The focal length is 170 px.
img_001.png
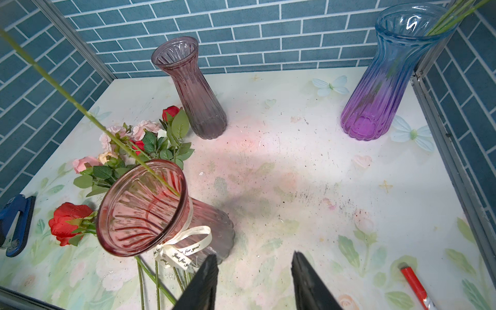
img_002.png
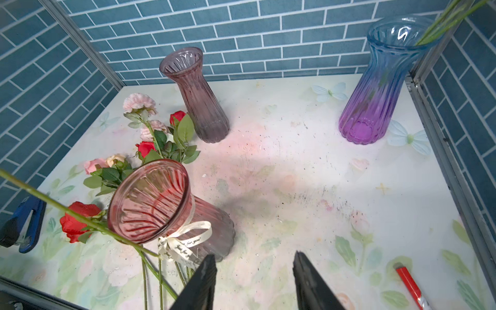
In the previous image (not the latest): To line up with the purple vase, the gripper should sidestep right.
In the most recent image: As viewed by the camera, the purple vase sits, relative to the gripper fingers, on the right.
